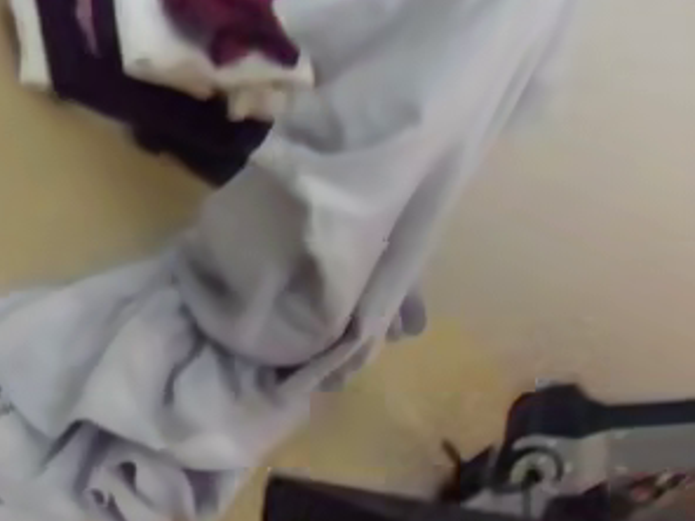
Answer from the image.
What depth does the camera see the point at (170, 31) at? 609 millimeters
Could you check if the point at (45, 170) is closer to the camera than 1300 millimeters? yes
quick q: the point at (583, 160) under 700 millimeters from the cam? no
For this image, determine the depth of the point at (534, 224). 1491 millimeters
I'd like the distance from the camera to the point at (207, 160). 719 millimeters
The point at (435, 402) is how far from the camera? 744 millimeters
